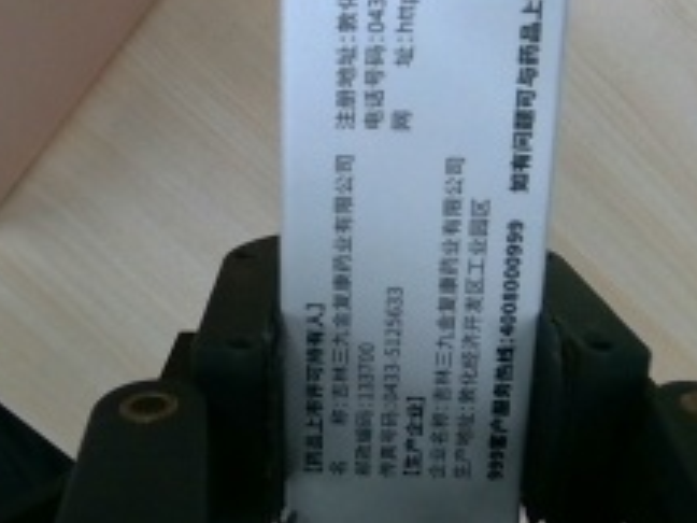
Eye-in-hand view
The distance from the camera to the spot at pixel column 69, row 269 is 26 cm.
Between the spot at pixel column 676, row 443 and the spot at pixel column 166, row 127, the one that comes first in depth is the spot at pixel column 676, row 443.
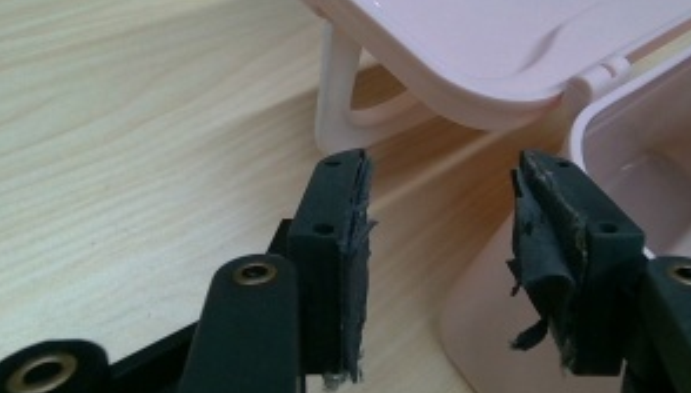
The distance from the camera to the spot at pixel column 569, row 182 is 9 cm.
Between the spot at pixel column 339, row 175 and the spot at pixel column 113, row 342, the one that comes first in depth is the spot at pixel column 339, row 175.
